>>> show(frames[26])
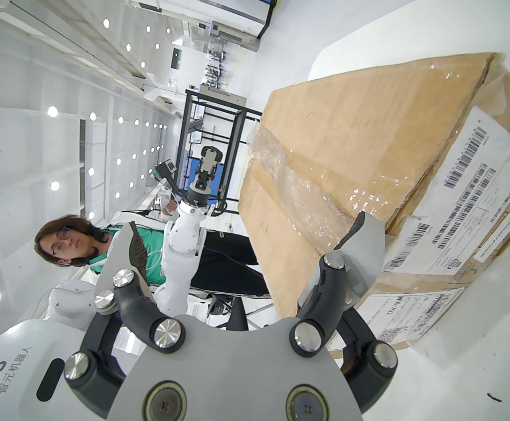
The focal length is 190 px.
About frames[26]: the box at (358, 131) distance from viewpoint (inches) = 5.2
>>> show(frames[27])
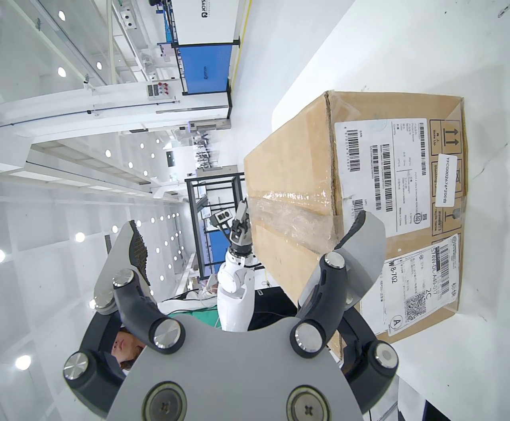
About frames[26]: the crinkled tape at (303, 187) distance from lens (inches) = 7.4
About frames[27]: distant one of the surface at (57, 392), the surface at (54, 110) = surface at (54, 110)
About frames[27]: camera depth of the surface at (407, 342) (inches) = 10.0
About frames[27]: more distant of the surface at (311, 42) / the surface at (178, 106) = surface at (178, 106)
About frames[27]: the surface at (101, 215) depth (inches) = 174.8
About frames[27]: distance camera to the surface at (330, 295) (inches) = 2.6
